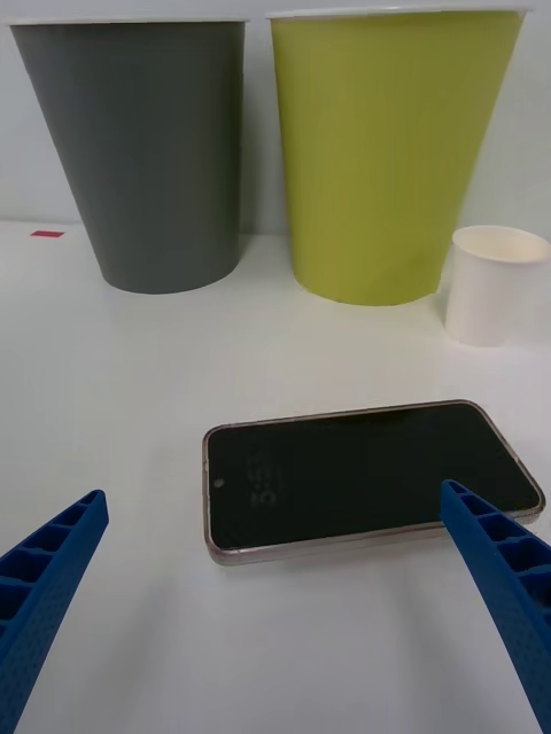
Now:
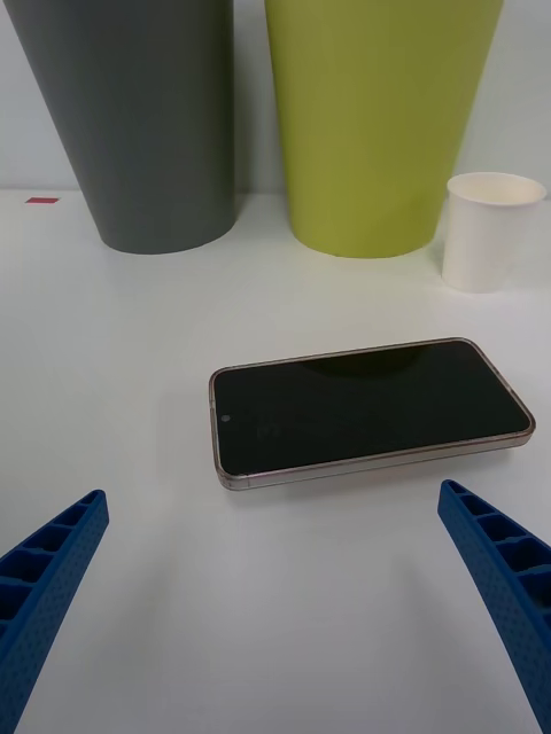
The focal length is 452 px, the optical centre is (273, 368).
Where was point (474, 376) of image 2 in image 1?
[479, 444]
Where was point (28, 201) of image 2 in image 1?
[33, 234]
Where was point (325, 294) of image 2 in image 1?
[326, 342]
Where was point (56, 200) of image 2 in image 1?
[61, 234]
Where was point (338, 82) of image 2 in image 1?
[344, 135]
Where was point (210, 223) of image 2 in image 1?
[213, 264]
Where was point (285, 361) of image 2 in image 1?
[283, 421]
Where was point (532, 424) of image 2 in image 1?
[541, 501]
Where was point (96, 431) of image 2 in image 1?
[85, 486]
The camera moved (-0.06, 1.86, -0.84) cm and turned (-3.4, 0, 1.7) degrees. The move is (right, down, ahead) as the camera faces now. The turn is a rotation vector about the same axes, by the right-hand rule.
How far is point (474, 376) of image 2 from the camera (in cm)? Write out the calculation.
Match in image 1: (479, 444)
Lens distortion: small
Without the rotation = (479, 444) rotated by (3.4, 0, -1.7) degrees = (479, 411)
Disparity in y = 411 - 376 = 35 px
Pixels from centre = 411 - 368 = 43 px
Depth = (focal length × move down - pixels from centre × move ahead) / disparity = (452 × 1.86 - 43 × (-0.84)) / 35 = (840.72 - (-36.12)) / 35 = 876.84 / 35 = 25.1 cm
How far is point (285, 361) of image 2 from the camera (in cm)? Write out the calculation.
Match in image 1: (283, 421)
Lens distortion: small
Without the rotation = (283, 421) rotated by (3.4, 0, -1.7) degrees = (284, 394)
Disparity in y = 394 - 361 = 33 px
Pixels from centre = 394 - 368 = 26 px
Depth = (focal length × move down - pixels from centre × move ahead) / disparity = (452 × 1.86 - 26 × (-0.84)) / 33 = (840.72 - (-21.84)) / 33 = 862.56 / 33 = 26.1 cm
